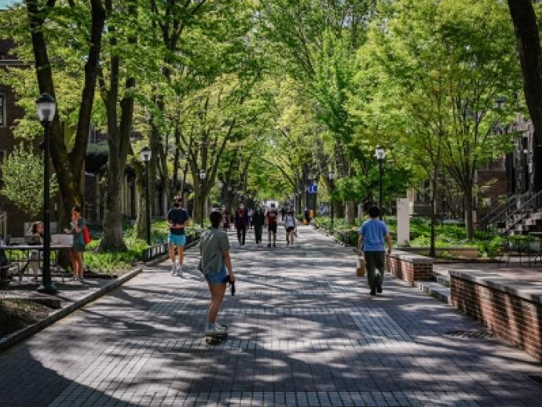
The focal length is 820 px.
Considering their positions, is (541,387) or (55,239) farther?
(55,239)

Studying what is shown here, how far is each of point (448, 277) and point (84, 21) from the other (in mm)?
9869

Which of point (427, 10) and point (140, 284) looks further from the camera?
point (427, 10)

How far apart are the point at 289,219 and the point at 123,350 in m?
24.9

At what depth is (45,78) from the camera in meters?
19.0

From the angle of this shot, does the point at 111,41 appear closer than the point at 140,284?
No

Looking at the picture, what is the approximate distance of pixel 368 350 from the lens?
32.7 feet

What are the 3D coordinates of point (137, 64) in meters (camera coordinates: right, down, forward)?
(-3.28, -3.40, 20.11)

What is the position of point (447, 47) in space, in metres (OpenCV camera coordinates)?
(5.56, -4.93, 25.92)

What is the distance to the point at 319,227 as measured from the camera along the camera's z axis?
192 ft

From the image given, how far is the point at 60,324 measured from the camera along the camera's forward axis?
1227cm

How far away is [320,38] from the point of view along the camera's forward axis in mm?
44281

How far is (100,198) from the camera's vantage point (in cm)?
5078

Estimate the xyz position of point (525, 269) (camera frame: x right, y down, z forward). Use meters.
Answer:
(6.50, 1.69, 21.03)

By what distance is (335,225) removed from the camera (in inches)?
1928

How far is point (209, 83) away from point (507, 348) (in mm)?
30604

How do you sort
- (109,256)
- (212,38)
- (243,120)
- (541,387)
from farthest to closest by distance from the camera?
(243,120) → (212,38) → (109,256) → (541,387)

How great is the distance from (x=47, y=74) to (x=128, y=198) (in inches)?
1662

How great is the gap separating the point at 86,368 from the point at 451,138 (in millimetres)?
21520

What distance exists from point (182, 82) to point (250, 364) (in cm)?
2456

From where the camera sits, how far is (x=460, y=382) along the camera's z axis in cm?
816

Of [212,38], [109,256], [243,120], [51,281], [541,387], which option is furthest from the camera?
[243,120]

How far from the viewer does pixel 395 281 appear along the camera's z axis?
18.7 m
